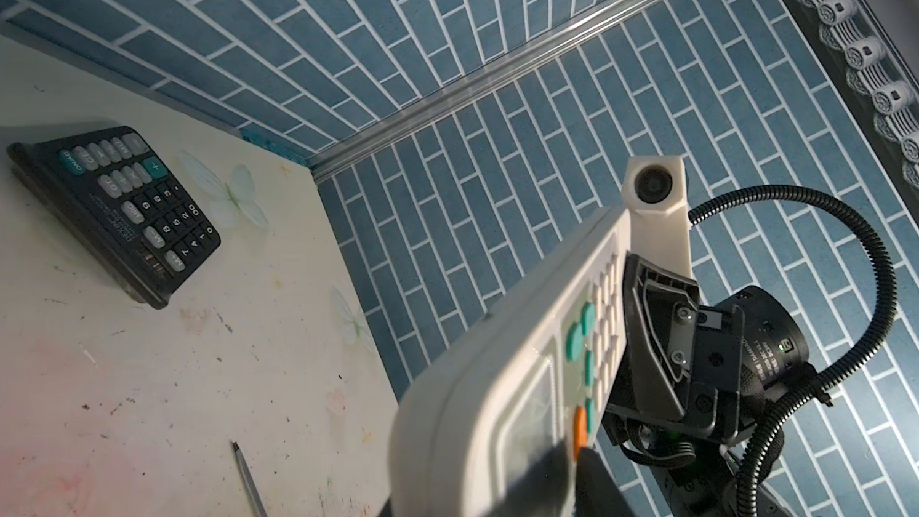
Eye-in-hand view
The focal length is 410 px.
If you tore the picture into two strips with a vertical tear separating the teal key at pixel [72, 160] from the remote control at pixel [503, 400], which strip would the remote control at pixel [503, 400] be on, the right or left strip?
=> right
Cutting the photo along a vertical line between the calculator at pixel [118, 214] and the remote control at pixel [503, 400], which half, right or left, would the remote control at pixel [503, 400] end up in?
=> right
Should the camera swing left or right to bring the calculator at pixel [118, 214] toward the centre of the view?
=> left
